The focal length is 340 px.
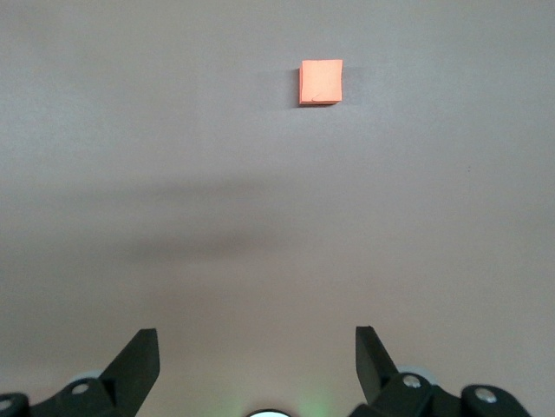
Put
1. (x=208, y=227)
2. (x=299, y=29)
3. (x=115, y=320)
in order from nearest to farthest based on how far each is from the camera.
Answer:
(x=299, y=29) → (x=208, y=227) → (x=115, y=320)

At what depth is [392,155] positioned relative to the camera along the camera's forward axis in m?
0.583

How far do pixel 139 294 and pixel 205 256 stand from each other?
0.155m

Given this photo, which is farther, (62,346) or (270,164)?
(62,346)

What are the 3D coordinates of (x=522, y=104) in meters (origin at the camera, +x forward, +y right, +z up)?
(0.561, 0.410, 0.177)

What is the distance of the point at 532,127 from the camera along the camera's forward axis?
1.866 ft

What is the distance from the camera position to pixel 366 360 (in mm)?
132

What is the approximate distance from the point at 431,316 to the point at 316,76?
0.493 meters

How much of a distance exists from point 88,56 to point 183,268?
1.299 feet

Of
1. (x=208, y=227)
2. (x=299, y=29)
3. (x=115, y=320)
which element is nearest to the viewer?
(x=299, y=29)

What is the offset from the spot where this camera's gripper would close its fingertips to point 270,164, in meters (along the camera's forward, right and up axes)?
(0.424, -0.006, 0.139)

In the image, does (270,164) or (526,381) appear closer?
(270,164)

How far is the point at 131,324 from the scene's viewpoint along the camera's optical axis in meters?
0.656

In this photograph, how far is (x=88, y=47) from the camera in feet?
1.801

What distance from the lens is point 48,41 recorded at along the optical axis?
547 mm

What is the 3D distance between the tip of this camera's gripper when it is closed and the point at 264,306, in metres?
0.498

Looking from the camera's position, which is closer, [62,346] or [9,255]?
[9,255]

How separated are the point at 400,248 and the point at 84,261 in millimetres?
592

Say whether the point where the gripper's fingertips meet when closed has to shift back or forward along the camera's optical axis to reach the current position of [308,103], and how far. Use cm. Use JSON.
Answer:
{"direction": "forward", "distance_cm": 38.8}

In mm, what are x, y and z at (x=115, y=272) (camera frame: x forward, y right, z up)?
(634, -311, -118)

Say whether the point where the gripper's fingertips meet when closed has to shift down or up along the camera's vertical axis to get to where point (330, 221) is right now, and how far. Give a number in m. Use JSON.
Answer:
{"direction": "up", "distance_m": 0.038}

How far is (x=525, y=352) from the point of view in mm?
662

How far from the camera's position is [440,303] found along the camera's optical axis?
641mm

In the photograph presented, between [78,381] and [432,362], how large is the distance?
72.0 cm

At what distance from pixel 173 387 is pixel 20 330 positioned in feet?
1.061

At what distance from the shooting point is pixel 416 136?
0.575 metres

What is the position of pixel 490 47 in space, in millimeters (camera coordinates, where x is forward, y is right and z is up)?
(543, 344, 265)
